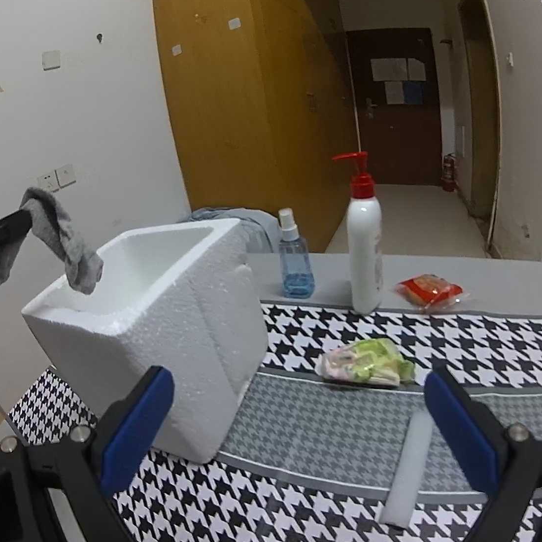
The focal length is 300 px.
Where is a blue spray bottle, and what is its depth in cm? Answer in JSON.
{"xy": [294, 262], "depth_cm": 42.0}
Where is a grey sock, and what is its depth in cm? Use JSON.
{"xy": [61, 238], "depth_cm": 16.5}
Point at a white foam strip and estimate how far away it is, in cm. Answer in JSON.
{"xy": [409, 469], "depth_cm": 19.3}
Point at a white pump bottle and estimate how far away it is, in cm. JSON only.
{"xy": [364, 248], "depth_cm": 33.9}
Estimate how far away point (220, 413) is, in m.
0.246
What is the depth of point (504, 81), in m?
1.160
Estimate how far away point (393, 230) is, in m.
2.424
